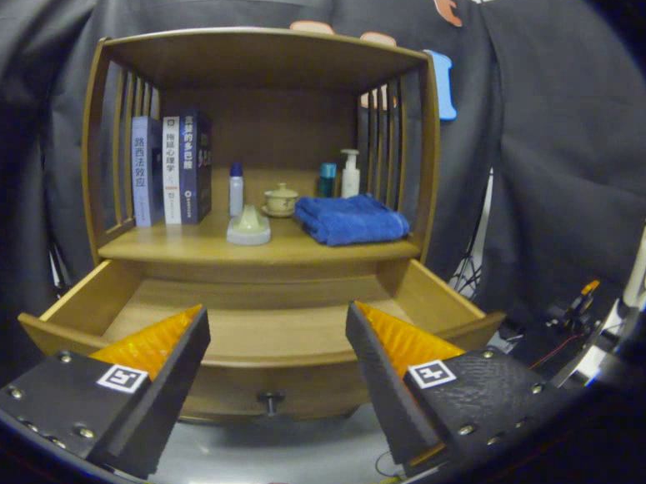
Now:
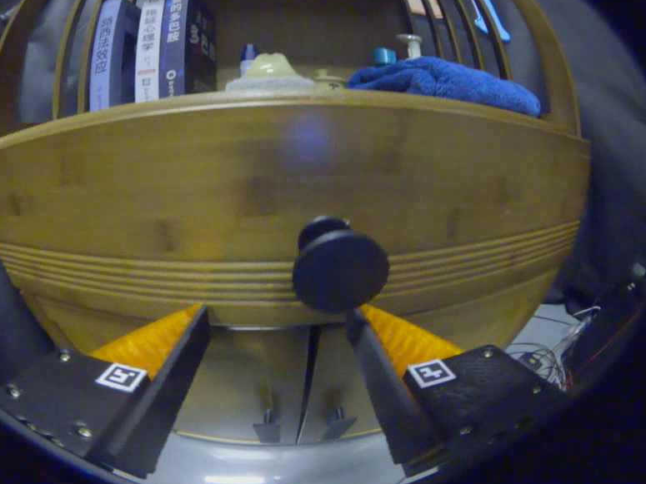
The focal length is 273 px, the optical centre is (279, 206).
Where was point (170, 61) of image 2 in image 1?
[187, 183]
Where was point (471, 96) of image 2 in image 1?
[347, 239]
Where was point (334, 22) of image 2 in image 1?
[299, 130]
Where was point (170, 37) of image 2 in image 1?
[186, 165]
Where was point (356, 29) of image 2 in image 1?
[314, 136]
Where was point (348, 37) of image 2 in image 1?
[307, 143]
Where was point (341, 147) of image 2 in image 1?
[273, 281]
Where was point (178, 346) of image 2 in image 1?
on the gripper
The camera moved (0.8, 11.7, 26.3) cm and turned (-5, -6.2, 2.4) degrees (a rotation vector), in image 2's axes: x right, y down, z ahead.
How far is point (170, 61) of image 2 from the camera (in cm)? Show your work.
In image 1: (187, 183)
Lens distortion: too large to triangulate
Depth by eye ≈ 28.2 cm
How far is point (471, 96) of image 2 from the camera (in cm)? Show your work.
In image 1: (347, 239)
Lens distortion: too large to triangulate
Depth by eye ≈ 15.6 cm
